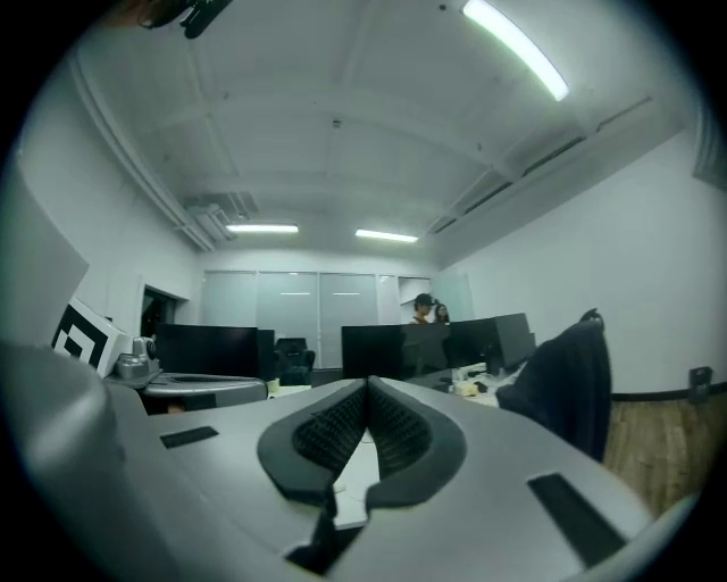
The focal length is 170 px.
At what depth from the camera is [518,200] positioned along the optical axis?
2352mm

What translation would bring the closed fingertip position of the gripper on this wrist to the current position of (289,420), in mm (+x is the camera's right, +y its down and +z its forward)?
(-24, -3, -51)

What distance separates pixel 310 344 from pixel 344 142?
137.24 inches

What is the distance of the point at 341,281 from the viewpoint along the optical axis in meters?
3.704

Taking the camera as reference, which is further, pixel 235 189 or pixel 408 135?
pixel 235 189

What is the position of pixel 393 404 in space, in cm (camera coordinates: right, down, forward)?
(1.3, 5.7, 7.9)

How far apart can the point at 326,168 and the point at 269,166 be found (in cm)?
94.6

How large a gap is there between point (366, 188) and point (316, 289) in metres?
2.228

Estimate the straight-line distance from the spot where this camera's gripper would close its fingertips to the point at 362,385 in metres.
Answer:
0.011

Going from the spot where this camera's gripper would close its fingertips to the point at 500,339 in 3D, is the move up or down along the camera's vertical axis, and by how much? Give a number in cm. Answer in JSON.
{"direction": "down", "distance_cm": 28.9}

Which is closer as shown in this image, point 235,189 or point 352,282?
point 235,189

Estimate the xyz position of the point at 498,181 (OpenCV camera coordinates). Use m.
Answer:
(2.586, -2.185, 2.596)

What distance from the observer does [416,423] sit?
0.062 meters

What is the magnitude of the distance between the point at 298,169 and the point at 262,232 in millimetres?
1680

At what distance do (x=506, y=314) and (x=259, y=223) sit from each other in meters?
4.622

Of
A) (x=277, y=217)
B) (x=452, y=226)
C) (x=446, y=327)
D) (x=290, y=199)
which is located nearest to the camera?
(x=446, y=327)

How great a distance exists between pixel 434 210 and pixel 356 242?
193.9cm

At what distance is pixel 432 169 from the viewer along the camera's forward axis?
256.5 cm

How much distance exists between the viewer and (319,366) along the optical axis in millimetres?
3105

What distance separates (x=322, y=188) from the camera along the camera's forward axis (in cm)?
277.6

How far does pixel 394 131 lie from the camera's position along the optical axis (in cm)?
191.0

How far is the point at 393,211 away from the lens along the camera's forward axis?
375.4 cm

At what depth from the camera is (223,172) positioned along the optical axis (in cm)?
203.1

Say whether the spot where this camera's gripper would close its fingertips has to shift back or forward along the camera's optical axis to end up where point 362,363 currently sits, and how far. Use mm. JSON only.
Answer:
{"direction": "forward", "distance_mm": 646}

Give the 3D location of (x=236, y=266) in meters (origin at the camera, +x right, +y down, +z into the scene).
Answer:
(-2.700, -0.517, 3.068)

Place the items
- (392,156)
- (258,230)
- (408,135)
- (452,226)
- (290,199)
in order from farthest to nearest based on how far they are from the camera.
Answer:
(452,226) → (290,199) → (258,230) → (392,156) → (408,135)

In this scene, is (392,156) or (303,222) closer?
(392,156)
